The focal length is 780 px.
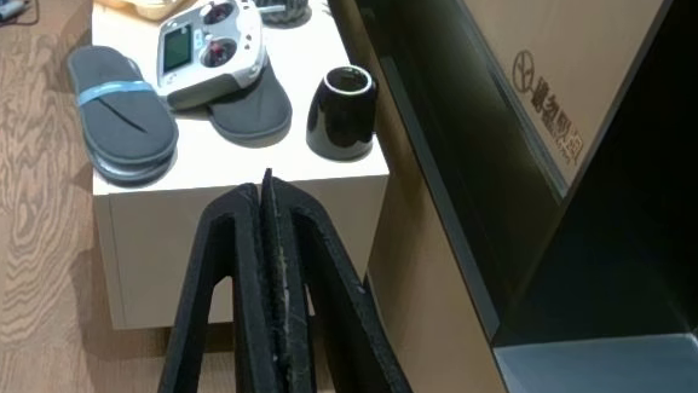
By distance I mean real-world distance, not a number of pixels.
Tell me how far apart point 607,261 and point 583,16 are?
24.9 centimetres

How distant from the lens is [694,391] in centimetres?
86.3

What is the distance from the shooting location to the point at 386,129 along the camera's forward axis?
1168mm

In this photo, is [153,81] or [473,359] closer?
[473,359]

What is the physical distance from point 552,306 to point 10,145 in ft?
3.720

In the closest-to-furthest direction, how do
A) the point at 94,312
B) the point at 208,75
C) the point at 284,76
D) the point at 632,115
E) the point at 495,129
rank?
the point at 632,115 < the point at 495,129 < the point at 208,75 < the point at 284,76 < the point at 94,312

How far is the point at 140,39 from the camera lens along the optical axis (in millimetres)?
1149

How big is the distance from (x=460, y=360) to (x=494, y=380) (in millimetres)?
87

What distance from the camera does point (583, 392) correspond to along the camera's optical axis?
843 millimetres

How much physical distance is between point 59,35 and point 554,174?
137.2 centimetres

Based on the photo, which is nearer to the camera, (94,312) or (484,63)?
(484,63)

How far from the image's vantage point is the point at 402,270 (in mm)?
1141

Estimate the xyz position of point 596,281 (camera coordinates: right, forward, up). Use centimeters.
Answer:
(24.9, 86.3, -8.7)

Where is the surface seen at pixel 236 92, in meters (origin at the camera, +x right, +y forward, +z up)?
(-0.153, 1.049, 0.141)

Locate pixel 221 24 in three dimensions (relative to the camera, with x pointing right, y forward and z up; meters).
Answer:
(-0.176, 1.072, 0.237)

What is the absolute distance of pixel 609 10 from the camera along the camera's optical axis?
733 millimetres

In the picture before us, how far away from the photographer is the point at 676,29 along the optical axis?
689mm

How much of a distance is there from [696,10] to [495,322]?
370 mm

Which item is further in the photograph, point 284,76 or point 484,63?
point 284,76

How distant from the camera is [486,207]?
0.945 m

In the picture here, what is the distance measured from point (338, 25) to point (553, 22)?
22.49 inches

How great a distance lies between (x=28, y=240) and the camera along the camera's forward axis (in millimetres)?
1363

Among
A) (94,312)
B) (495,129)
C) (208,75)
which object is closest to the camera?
(495,129)
